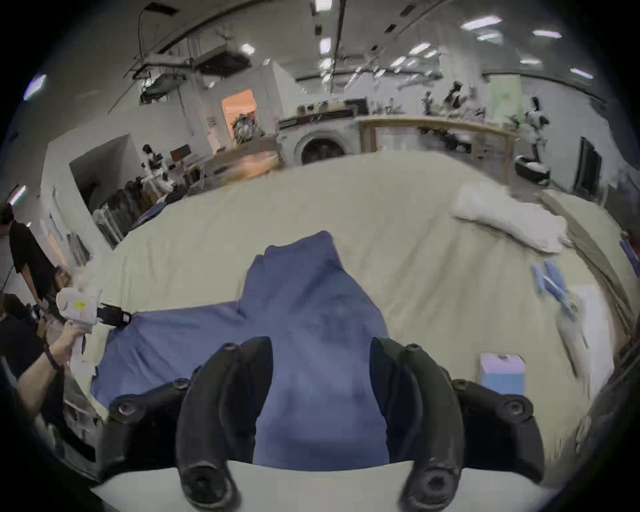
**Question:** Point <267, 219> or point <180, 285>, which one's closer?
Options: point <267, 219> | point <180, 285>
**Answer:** point <180, 285>

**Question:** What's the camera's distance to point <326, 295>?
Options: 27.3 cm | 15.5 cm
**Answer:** 27.3 cm

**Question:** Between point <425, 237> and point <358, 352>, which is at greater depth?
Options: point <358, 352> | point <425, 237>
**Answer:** point <425, 237>

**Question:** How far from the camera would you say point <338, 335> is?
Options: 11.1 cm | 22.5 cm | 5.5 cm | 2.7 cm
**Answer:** 22.5 cm

